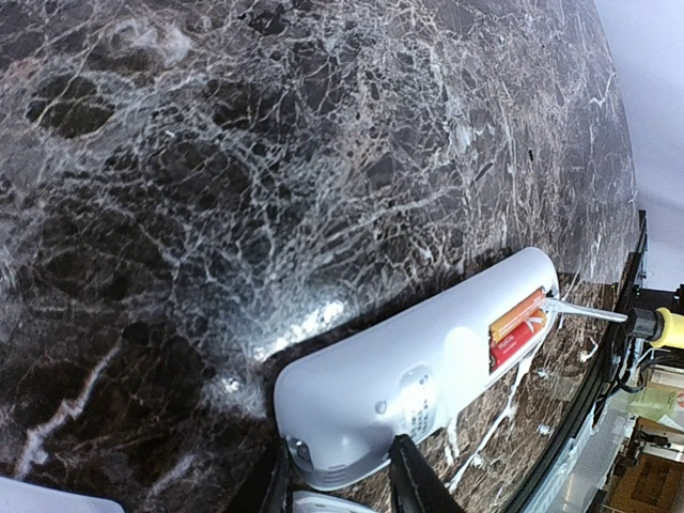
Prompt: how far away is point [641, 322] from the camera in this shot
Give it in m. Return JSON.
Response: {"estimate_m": 0.123}

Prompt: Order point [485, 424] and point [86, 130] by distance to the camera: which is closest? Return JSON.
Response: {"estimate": "point [86, 130]"}

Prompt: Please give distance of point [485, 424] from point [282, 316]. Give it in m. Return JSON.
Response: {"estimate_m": 0.134}

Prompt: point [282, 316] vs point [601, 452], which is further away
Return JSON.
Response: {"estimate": "point [601, 452]"}

